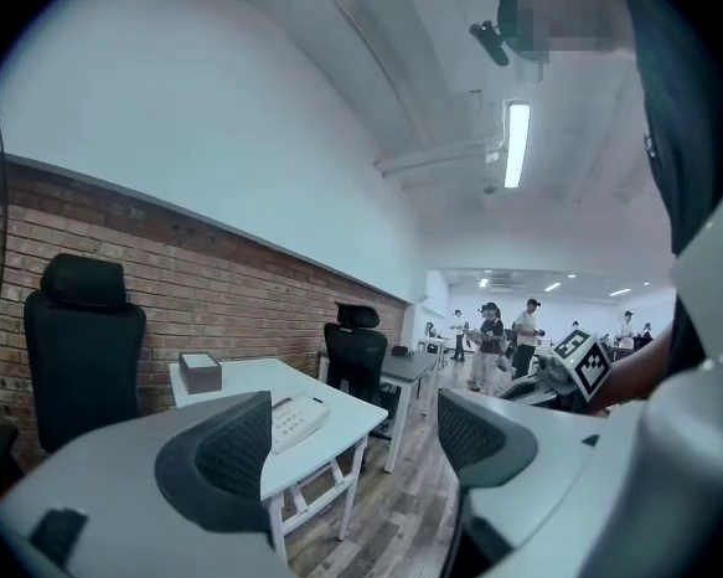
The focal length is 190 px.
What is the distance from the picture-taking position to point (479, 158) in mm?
1560

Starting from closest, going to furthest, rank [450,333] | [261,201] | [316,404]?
1. [316,404]
2. [261,201]
3. [450,333]

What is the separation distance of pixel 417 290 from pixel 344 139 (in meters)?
2.59

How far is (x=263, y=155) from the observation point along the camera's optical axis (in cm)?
89.4

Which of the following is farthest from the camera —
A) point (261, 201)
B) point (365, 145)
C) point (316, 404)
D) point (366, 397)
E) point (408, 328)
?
point (408, 328)

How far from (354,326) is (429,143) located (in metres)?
2.45

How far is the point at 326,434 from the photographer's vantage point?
0.45m

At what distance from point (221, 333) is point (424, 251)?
3326 millimetres

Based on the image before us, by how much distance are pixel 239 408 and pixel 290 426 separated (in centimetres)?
47.7

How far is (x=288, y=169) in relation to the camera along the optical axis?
105.1 centimetres

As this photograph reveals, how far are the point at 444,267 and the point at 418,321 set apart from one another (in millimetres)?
1108

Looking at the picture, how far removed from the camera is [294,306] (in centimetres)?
130.3

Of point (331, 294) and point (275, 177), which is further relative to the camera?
point (331, 294)

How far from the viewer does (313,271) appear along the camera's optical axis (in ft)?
4.76

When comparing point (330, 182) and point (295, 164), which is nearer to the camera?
point (295, 164)

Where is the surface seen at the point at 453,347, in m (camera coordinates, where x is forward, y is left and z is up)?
(4.714, -2.530, -1.602)

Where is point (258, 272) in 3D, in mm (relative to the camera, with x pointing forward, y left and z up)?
(1058, 629, 107)

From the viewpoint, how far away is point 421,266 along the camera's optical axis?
11.043ft

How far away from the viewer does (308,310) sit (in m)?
1.42

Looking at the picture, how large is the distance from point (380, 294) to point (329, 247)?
1243 millimetres

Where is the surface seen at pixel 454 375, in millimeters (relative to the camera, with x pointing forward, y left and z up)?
(3572, -2016, -1843)

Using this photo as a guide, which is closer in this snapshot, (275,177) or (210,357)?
(210,357)

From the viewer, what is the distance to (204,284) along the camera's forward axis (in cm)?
78.6
